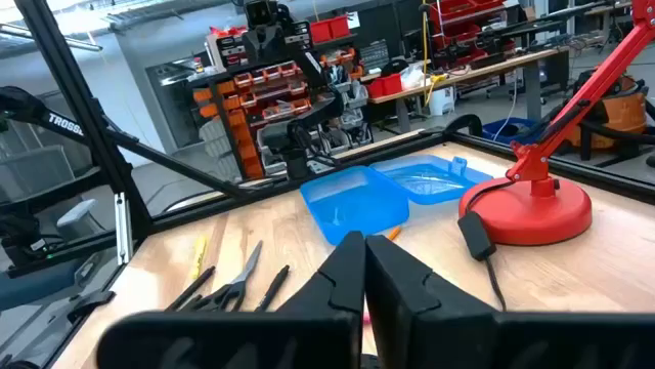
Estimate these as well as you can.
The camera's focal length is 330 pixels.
the spot at pixel <612, 109> depth estimate	214.4 cm
lens-to-spot at pixel <528, 240> distance	36.2 cm
the spot at pixel <129, 21> depth from viewpoint	444.9 cm
nearer of the spot at pixel <396, 209> and the spot at pixel <108, 67>	the spot at pixel <396, 209>
the spot at pixel <470, 198> or the spot at pixel <363, 150> in front	the spot at pixel <470, 198>
direct distance the spot at pixel <363, 150>–the spot at pixel <470, 198>	44.5 cm
the spot at pixel <612, 109> ↔ the spot at pixel <396, 209> distance	247.8 cm
